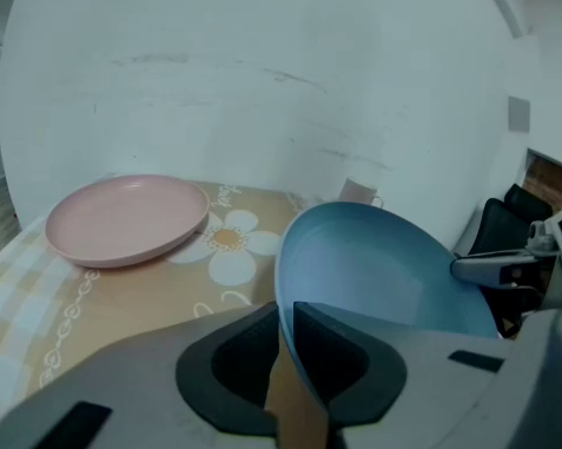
Question: Please report the distance between the lens and point (x=180, y=124).
Answer: around 345 millimeters

Question: What's the distance from my viewpoint to point (x=217, y=132)?
Answer: around 374 millimeters

Question: camera to point (x=159, y=198) distance pls
Answer: around 289 millimeters

